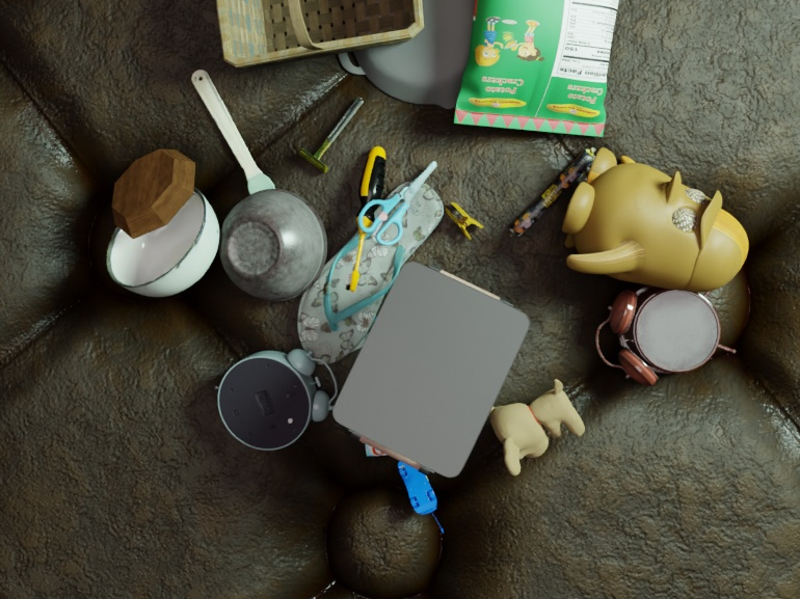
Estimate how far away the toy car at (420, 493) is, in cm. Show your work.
Edge pixels: (399, 461), (438, 525)
True size across the line of sight ~ 9.7 cm
Size in pixels = sqrt((438 - 399)**2 + (525 - 461)**2) = 75 px
Focal length ~ 950 px
Distance from the camera = focal length * true size / size in pixels = 950 * 9.7 / 75 = 122.9 cm
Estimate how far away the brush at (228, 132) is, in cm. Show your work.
Edge pixels: (194, 71), (262, 190)
True size across the line of sight ~ 17.9 cm
Size in pixels = sqrt((262 - 194)**2 + (190 - 71)**2) = 137 px
Distance from the camera = focal length * true size / size in pixels = 950 * 17.9 / 137 = 124.1 cm
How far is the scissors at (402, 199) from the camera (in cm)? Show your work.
Edge pixels: (431, 161), (388, 246)
True size across the line of sight ~ 12.0 cm
Size in pixels = sqrt((431 - 388)**2 + (246 - 161)**2) = 95 px
Distance from the camera = focal length * true size / size in pixels = 950 * 12.0 / 95 = 120.0 cm
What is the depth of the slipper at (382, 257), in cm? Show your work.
Edge pixels: (436, 164), (306, 351)
True size across the line of sight ~ 28.9 cm
Size in pixels = sqrt((436 - 306)**2 + (351 - 164)**2) = 228 px
Distance from the camera = focal length * true size / size in pixels = 950 * 28.9 / 228 = 120.4 cm
